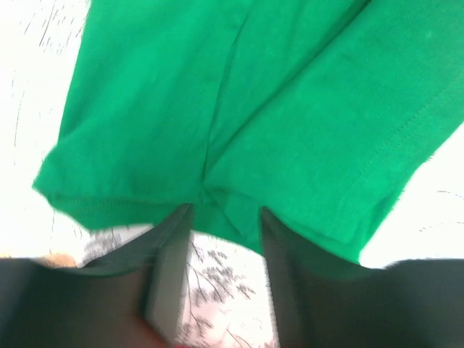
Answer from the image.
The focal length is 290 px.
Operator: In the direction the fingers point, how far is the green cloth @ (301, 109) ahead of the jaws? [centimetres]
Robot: 6.4
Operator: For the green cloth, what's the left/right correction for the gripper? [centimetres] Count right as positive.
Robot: +4.8
